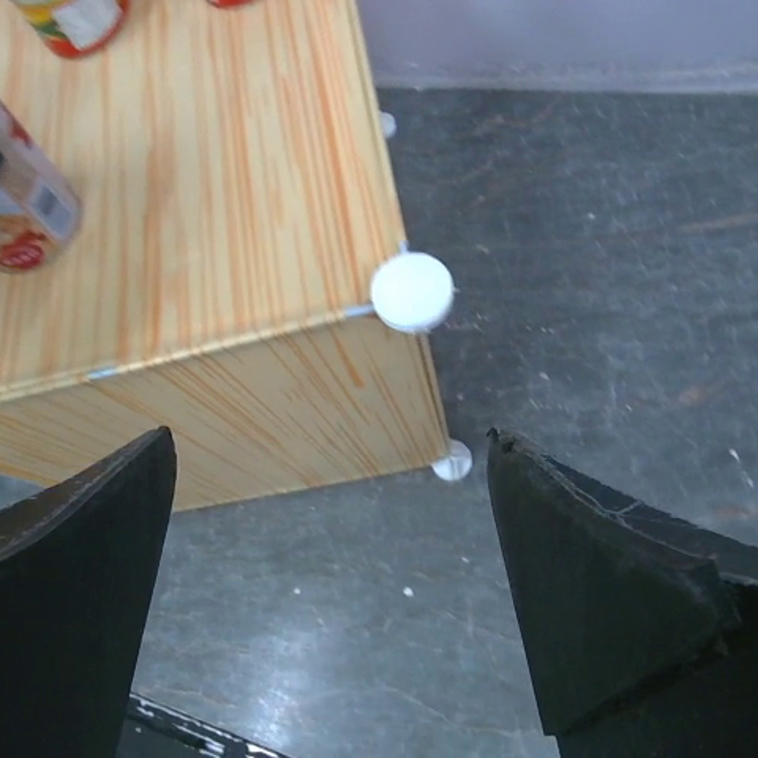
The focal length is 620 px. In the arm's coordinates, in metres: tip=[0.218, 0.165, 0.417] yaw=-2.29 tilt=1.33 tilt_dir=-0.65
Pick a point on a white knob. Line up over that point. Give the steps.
White knob: at (411, 285)
Going straight down, the gripper lands at: (464, 600)
Offset right in the picture ≈ 0.011 m, ignoring height (the point only appears left of the landing spot because of the viewpoint)
Offset up in the picture ≈ 0.103 m
Picture right, in the arm's axes = (cos(yaw), sin(yaw)) = (cos(-2.29), sin(-2.29)) = (-0.659, -0.752)
Picture up, in the arm's axes = (-sin(yaw), cos(yaw)) = (0.752, -0.659)
Move = offset right × picture right + offset up × picture up = 0.011 × (-0.659, -0.752) + 0.103 × (0.752, -0.659) = (0.070, -0.076) m
Goal = tip + move = (0.218, 0.165) + (0.070, -0.076) = (0.288, 0.089) m
Length of the move = √(0.070² + (-0.076)²) = 0.103 m
Lined up before the move (within 0.02 m)? 0.103 ≥ 0.02, so no
